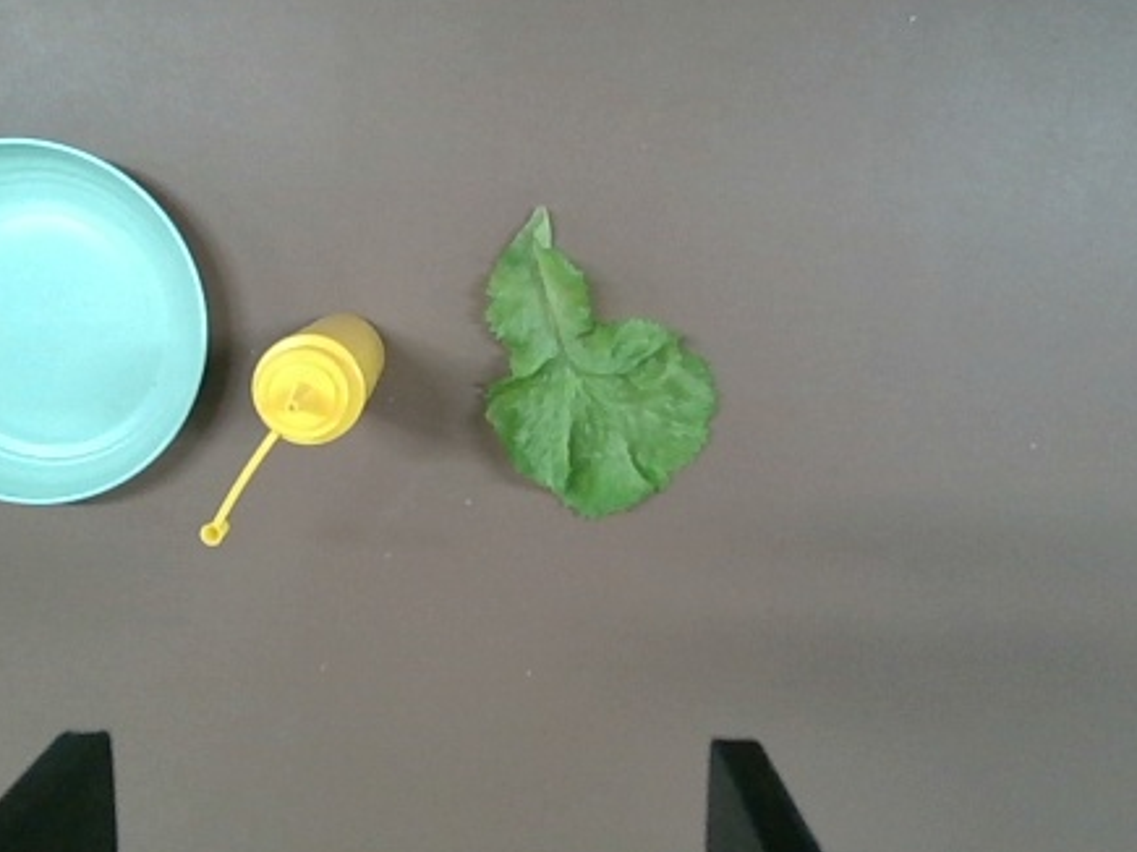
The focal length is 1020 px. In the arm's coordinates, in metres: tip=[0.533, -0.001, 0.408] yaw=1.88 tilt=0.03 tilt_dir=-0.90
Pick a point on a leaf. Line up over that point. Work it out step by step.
Leaf: pixel (594, 390)
Spot straight below the gripper: (482, 407)
Gap right in the picture ≈ 0.063 m
Gap up in the picture ≈ 0.010 m
Picture right, in the arm's axes = (cos(yaw), sin(yaw)) = (cos(1.88), sin(1.88)) = (-0.304, 0.953)
Picture up, in the arm's axes = (-sin(yaw), cos(yaw)) = (-0.953, -0.304)
Move = gap right * picture right + gap up * picture up = 0.063 * (-0.304, 0.953) + 0.010 * (-0.953, -0.304) = (-0.029, 0.057) m
New position = tip + move = (0.533, -0.001) + (-0.029, 0.057) = (0.504, 0.056) m
Distance to move = sqrt((-0.029)^2 + 0.057^2) = 0.064 m
Lined up before the move (within 0.02 m)? 0.064 >= 0.02, so no
